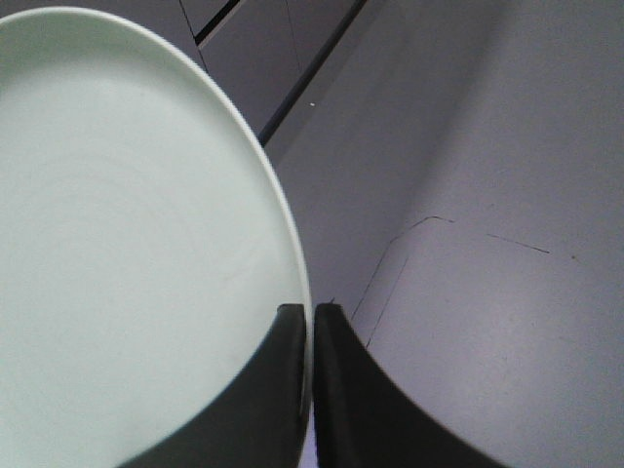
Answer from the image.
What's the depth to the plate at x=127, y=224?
15.8 centimetres
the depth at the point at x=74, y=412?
15.4 centimetres
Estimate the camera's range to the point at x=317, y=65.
163.5 centimetres
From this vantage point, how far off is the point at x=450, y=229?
125.6 centimetres
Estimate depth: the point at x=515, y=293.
111.4 centimetres
